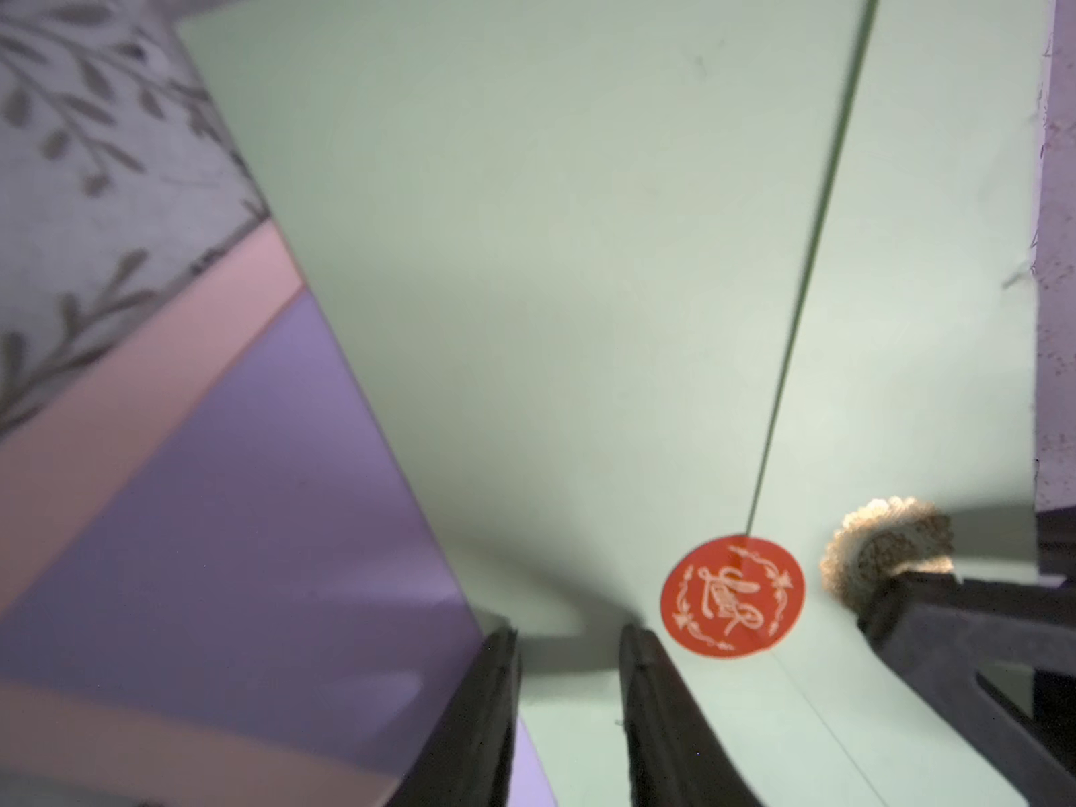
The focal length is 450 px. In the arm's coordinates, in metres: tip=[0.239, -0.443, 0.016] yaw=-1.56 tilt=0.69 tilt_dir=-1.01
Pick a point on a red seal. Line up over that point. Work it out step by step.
Red seal: at (736, 586)
Spot straight below the gripper: (582, 655)
Error right in the image: about 0.025 m
Error up in the image: about 0.016 m
Image right, in the arm's axes = (cos(yaw), sin(yaw)) = (cos(-1.56), sin(-1.56)) = (0.011, -1.000)
Image up, in the arm's axes = (-sin(yaw), cos(yaw)) = (1.000, 0.011)
Move = error right * image right + error up * image up = 0.025 * (0.011, -1.000) + 0.016 * (1.000, 0.011) = (0.016, -0.025) m
New position = tip + move = (0.239, -0.443) + (0.016, -0.025) = (0.255, -0.468) m
Distance to move = sqrt(0.016^2 + (-0.025)^2) = 0.030 m
Lined up to begin with (within 0.02 m)? 0.030 >= 0.02, so no
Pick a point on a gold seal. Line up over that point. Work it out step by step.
Gold seal: at (892, 536)
Spot straight below the gripper: (582, 655)
Error right in the image: about 0.053 m
Error up in the image: about 0.024 m
Image right, in the arm's axes = (cos(yaw), sin(yaw)) = (cos(-1.56), sin(-1.56)) = (0.011, -1.000)
Image up, in the arm's axes = (-sin(yaw), cos(yaw)) = (1.000, 0.011)
Move = error right * image right + error up * image up = 0.053 * (0.011, -1.000) + 0.024 * (1.000, 0.011) = (0.025, -0.053) m
New position = tip + move = (0.239, -0.443) + (0.025, -0.053) = (0.264, -0.496) m
Distance to move = sqrt(0.025^2 + (-0.053)^2) = 0.059 m
Lined up to begin with (within 0.02 m)? 0.059 >= 0.02, so no
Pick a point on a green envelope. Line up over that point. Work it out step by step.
Green envelope: at (543, 177)
Spot straight below the gripper: (582, 655)
Error right in the image: about -0.015 m
Error up in the image: about 0.084 m
Image right, in the arm's axes = (cos(yaw), sin(yaw)) = (cos(-1.56), sin(-1.56)) = (0.011, -1.000)
Image up, in the arm's axes = (-sin(yaw), cos(yaw)) = (1.000, 0.011)
Move = error right * image right + error up * image up = -0.015 * (0.011, -1.000) + 0.084 * (1.000, 0.011) = (0.084, 0.016) m
New position = tip + move = (0.239, -0.443) + (0.084, 0.016) = (0.323, -0.427) m
Distance to move = sqrt(0.084^2 + 0.016^2) = 0.086 m
Lined up to begin with (within 0.02 m)? 0.086 >= 0.02, so no
